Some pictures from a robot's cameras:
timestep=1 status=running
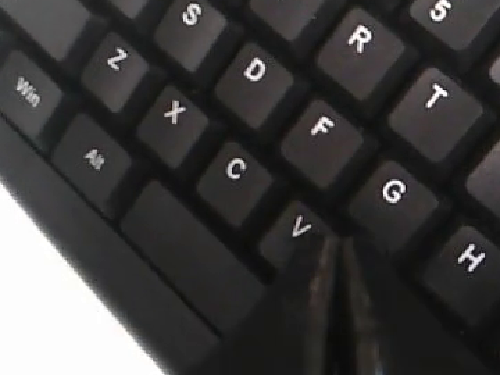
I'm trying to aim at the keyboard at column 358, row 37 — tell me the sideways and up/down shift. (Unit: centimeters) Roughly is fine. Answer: 0 cm to the right, 4 cm up
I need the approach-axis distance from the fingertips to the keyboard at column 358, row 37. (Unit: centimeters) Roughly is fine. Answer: 3 cm
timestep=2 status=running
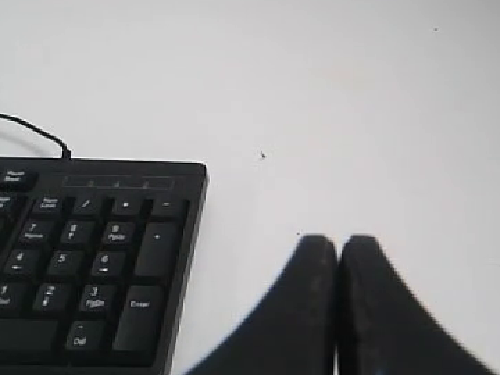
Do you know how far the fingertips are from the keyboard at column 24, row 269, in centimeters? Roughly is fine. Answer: 24 cm
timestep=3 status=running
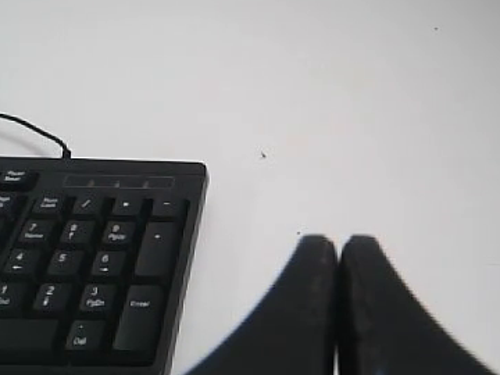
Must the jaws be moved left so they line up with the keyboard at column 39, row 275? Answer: Yes
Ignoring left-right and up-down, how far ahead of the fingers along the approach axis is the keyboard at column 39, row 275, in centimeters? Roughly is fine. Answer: 17 cm
